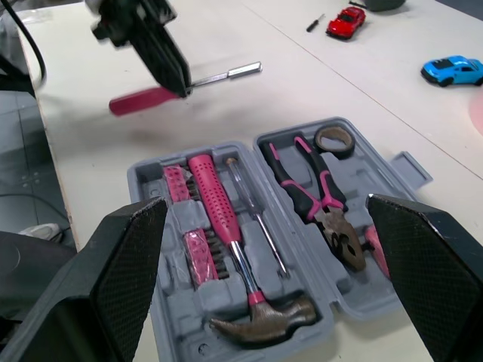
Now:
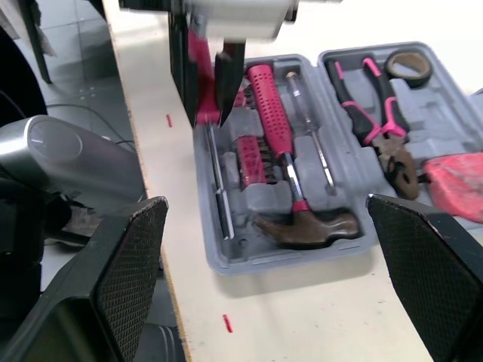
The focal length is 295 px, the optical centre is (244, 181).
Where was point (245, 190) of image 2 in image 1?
[198, 289]
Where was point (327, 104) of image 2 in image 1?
[268, 186]
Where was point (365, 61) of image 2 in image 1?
[296, 139]
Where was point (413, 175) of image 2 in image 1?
[357, 244]
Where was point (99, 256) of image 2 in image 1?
on the gripper
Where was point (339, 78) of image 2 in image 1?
[276, 159]
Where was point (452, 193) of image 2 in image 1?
hidden
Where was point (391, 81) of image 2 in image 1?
[321, 156]
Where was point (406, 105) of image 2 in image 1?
[338, 176]
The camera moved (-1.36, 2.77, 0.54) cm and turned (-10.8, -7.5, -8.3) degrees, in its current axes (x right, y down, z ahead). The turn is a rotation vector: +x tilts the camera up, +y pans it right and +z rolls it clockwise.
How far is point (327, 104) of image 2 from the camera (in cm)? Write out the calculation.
In image 1: (268, 186)
Lens distortion: small
With the camera's turn undone = (268, 186) rotated by (10.8, 7.5, 8.3) degrees = (311, 136)
Shift in y = 136 − 104 = 32 px
Pixels from centre = 136 − 181 = -45 px
Depth = (focal length × move down − pixels from centre × move ahead) / shift = (295 × 2.77 − (-45) × 0.54) / 32 = (817.15 − (-24.3)) / 32 = 841.45 / 32 = 26.3 cm
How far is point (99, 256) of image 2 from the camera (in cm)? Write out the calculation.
In image 1: it moves with the camera, so can't triangulate
Depth ≈ 6.3 cm
